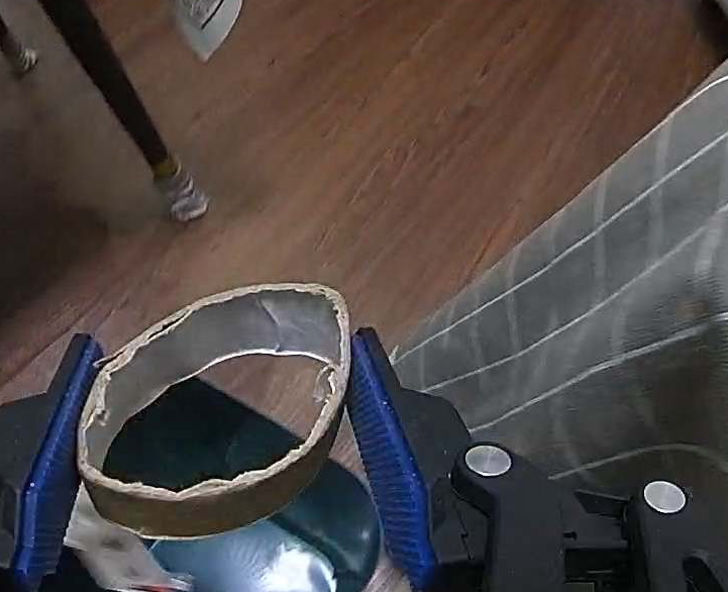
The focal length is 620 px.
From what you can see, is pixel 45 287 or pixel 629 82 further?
pixel 629 82

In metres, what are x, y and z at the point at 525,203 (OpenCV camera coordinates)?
(0.221, -0.116, 0.816)

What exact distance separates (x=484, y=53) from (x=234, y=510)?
1020 mm

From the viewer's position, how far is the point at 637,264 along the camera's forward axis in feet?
0.64

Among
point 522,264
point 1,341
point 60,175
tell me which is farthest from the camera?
point 60,175

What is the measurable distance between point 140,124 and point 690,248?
2.105ft

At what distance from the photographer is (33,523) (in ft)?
0.23

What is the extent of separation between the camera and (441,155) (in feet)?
2.82

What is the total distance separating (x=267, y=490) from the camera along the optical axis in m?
0.10

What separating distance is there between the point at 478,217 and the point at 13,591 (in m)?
0.78

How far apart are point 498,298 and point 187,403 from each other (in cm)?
22.0

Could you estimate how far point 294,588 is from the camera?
544 mm

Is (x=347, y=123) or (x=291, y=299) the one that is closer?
(x=291, y=299)

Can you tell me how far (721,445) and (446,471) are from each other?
0.255 ft

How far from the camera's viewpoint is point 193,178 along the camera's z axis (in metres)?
0.83

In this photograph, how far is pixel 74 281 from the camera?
73.6 cm

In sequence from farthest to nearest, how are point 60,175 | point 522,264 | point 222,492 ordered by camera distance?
point 60,175
point 522,264
point 222,492

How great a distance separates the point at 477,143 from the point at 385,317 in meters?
0.32

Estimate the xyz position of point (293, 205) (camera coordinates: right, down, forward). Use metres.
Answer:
(-0.093, -0.119, 0.810)

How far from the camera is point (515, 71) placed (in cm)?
96.6

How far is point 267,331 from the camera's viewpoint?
0.427 feet

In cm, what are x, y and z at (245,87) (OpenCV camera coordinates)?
(-18.5, -33.3, 94.1)

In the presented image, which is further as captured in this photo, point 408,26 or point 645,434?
point 408,26
